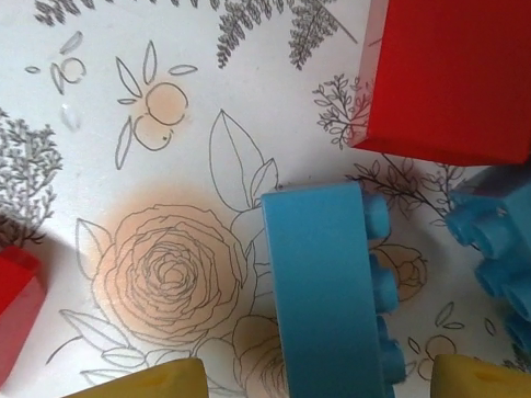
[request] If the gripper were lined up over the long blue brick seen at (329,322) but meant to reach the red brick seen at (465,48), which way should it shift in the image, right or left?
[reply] right
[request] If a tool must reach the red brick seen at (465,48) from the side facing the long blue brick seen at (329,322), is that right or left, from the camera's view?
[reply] left
